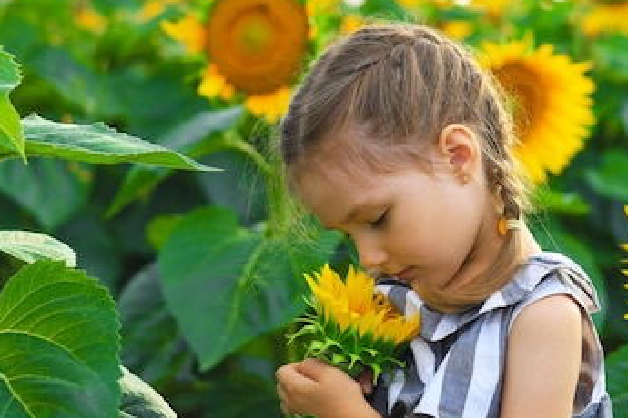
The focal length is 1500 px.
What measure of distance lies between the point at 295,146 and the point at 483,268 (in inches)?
8.8

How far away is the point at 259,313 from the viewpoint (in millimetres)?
2105

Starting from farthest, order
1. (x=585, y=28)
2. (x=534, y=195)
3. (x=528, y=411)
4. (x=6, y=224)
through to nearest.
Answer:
1. (x=585, y=28)
2. (x=6, y=224)
3. (x=534, y=195)
4. (x=528, y=411)

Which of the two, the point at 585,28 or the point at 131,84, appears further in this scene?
the point at 585,28

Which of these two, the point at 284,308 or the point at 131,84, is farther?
the point at 131,84

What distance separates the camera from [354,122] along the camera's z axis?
145 centimetres

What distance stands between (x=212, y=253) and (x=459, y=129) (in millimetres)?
799

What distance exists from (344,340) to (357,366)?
0.03 meters

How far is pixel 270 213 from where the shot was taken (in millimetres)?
2069

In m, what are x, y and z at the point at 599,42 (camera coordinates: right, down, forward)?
(0.72, -0.42, 3.74)

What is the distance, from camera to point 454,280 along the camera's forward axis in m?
1.50

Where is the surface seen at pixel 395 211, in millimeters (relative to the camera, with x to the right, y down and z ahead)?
(79, 3, 1438)

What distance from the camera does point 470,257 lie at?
151 centimetres

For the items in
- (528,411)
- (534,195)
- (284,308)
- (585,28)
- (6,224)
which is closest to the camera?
(528,411)

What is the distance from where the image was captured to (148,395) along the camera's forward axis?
1.49 meters

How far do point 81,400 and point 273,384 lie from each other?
121 centimetres

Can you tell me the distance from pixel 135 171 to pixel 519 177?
2.91ft

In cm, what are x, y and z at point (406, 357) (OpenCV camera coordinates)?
(9, 15, 153)

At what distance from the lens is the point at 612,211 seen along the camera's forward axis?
128 inches

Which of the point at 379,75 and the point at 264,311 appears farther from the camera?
the point at 264,311

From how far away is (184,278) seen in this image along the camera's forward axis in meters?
2.17

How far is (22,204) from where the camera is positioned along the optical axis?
2928mm

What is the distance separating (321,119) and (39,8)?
241 cm
